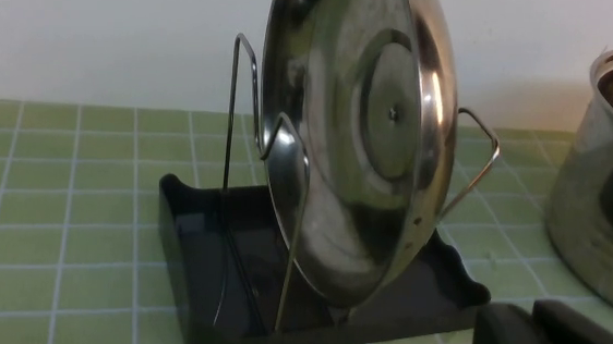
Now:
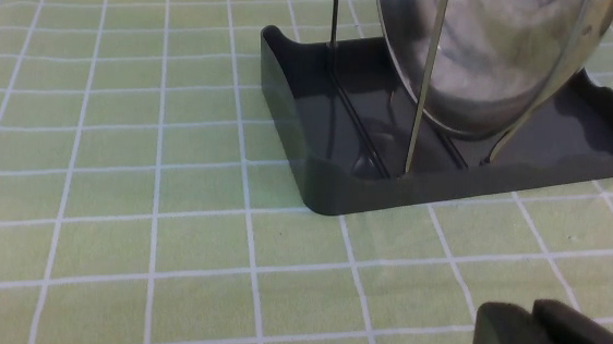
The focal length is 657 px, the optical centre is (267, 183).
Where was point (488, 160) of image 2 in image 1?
[346, 319]
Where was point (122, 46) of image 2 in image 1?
[30, 177]
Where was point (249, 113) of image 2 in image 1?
[144, 255]
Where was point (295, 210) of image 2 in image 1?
out of view
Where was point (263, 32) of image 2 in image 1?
[162, 181]
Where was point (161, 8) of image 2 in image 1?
[71, 136]
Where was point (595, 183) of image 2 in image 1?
[436, 336]
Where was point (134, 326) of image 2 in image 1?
out of view
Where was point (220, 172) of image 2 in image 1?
[112, 318]
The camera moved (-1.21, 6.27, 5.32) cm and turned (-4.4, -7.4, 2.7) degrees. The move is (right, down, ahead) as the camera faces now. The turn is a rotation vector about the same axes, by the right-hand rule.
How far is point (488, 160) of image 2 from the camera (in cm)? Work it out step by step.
Same point in image 1: (346, 319)
Lens distortion: small
Corrected for the turn = (346, 319) rotated by (4.4, 7.4, -2.7) degrees = (438, 264)
Shift in y = 264 - 160 = 104 px
Pixels from centre = 264 - 183 = 81 px
Depth = (focal length × move down - pixels from centre × move ahead) / shift = (657 × 6.27 - 81 × 5.32) / 104 = (4119.39 - 430.92) / 104 = 3688.47 / 104 = 35.5 cm
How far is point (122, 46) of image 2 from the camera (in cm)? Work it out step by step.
Same point in image 1: (30, 177)
Lens distortion: small
Corrected for the turn = (30, 177) rotated by (4.4, 7.4, -2.7) degrees = (120, 136)
Shift in y = 136 - 46 = 90 px
Pixels from centre = 136 - 183 = -47 px
Depth = (focal length × move down - pixels from centre × move ahead) / shift = (657 × 6.27 - (-47) × 5.32) / 90 = (4119.39 - (-250.04)) / 90 = 4369.43 / 90 = 48.5 cm
